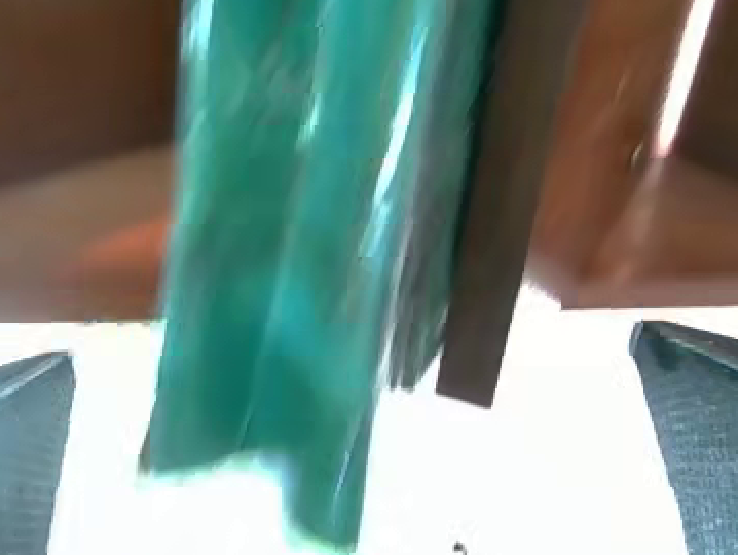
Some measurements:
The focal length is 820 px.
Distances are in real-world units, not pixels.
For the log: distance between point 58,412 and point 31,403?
About 0.7 cm.

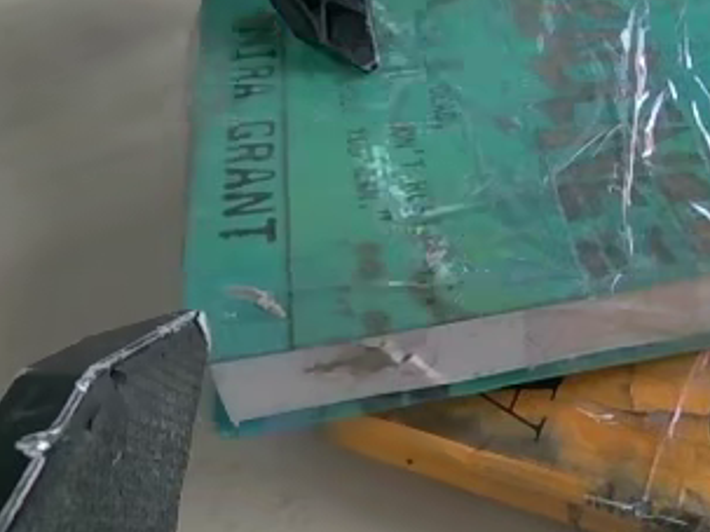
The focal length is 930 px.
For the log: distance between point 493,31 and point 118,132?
About 14.4 cm.

